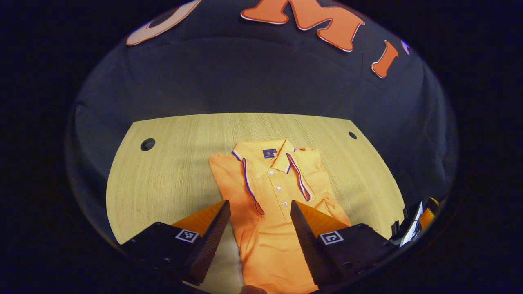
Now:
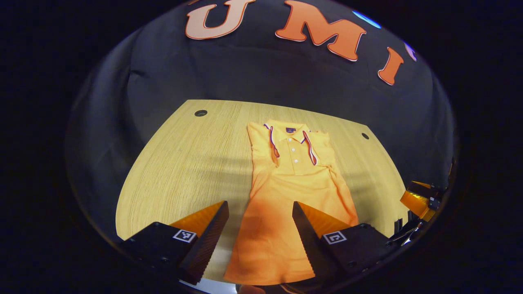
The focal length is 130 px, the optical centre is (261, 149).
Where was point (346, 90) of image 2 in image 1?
[333, 87]
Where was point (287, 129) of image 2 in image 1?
[264, 152]
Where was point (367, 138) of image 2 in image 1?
[355, 137]
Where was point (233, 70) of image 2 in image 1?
[177, 76]
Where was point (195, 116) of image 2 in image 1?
[141, 150]
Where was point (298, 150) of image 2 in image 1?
[284, 186]
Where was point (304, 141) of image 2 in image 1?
[290, 169]
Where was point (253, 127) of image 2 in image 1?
[218, 165]
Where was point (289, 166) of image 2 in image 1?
[278, 213]
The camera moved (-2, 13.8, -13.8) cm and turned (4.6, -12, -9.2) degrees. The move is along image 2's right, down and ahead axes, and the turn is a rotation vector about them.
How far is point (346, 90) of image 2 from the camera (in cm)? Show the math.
In image 1: (333, 87)
Lens distortion: too large to triangulate
Estimated depth: about 48.6 cm
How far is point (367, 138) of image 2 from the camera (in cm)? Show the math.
In image 1: (355, 137)
Lens distortion: too large to triangulate
Estimated depth: about 56.3 cm
